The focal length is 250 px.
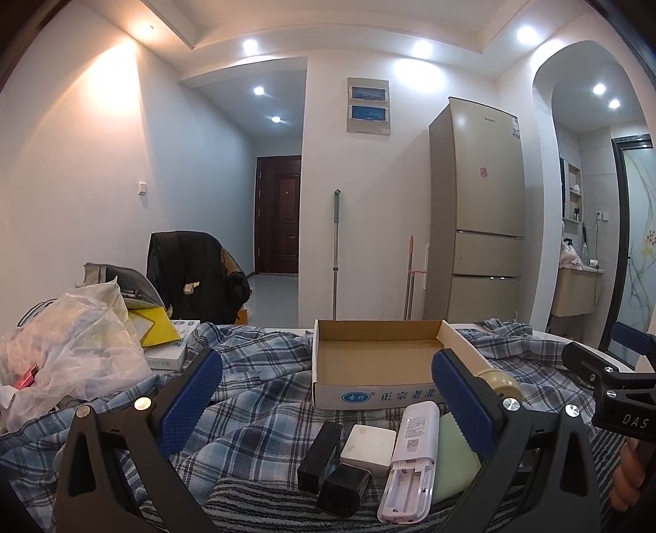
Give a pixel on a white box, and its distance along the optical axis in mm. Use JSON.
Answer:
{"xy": [172, 345], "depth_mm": 353}

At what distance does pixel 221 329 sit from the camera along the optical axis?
45.7 centimetres

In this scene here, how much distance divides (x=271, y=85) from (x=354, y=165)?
4.944ft

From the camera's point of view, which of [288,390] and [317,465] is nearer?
[317,465]

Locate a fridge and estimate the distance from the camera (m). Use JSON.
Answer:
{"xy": [480, 222], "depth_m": 1.216}

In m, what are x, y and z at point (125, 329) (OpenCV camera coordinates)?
(-0.299, 0.077, 0.278)

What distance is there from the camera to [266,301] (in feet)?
9.95

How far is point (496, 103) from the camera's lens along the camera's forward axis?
1.46m

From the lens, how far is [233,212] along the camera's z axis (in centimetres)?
347.0

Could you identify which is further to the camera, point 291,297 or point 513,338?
point 291,297

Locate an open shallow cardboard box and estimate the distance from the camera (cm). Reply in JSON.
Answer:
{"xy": [381, 361], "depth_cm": 37.2}

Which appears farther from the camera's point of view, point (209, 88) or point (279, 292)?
point (279, 292)

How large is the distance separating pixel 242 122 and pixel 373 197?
2.72 m

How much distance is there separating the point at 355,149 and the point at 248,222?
295.6 centimetres

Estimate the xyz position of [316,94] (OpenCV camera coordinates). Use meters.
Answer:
(-0.086, -1.391, 1.561)

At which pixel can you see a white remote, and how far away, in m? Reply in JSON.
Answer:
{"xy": [410, 447], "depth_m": 0.175}

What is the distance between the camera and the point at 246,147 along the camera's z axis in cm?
362.7

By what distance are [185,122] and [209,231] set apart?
1.35 metres

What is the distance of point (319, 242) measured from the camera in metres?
1.78

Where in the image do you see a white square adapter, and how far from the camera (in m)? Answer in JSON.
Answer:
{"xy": [368, 445], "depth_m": 0.193}

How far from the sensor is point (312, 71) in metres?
1.51

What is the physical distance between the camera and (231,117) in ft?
9.20

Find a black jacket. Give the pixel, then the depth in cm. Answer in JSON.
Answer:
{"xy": [193, 279], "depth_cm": 132.6}
